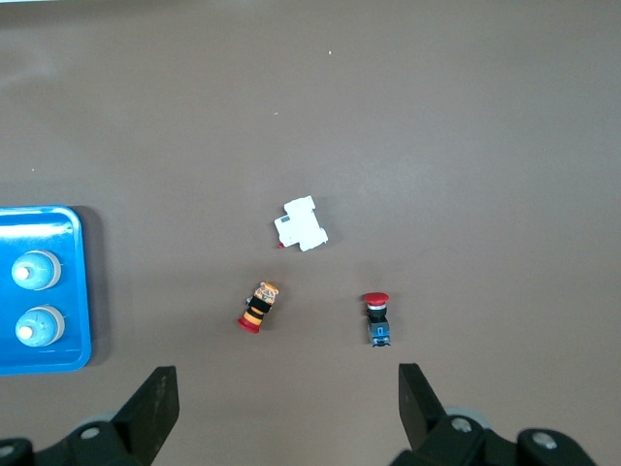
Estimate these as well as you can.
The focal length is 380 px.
[request] Could you work out the distance between the bells located at (37, 270) and pixel (456, 406) (inches)? Format: JSON
[reply] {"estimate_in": 27.7}
[request] Checking: how far is pixel (581, 39) from my camera right now (inches)? Format: JSON
[reply] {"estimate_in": 22.9}
[request] How far are pixel (581, 39) and pixel (363, 146) from each other (inches)? Format: JSON
[reply] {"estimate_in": 14.9}
[request] Pixel (510, 192) is how far from the camera (inches)? Format: JSON
[reply] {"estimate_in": 23.5}
[request] So how far away from us is the bells located at (37, 270) in this picture (inches)? Format: JSON
[reply] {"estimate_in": 22.6}
[request] What's the depth to pixel (179, 306) (inches)? Format: JSON
[reply] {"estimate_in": 24.1}
